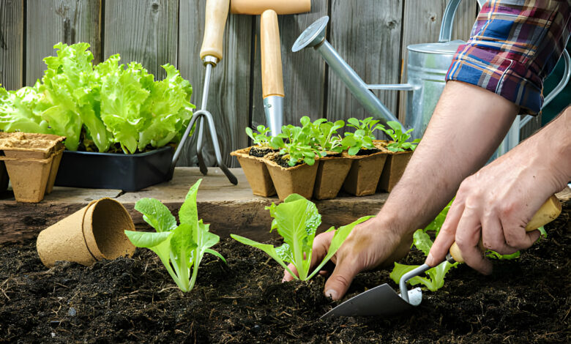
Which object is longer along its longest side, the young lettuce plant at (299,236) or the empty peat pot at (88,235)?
The young lettuce plant wins.
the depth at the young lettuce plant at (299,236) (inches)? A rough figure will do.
I'd say 32 inches.
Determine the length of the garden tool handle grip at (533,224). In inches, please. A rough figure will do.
It's about 4 inches long.
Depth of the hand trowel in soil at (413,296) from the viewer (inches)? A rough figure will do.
The camera is 31 inches from the hand trowel in soil at (413,296).
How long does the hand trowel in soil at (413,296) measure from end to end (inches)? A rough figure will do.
Best guess, 10 inches.
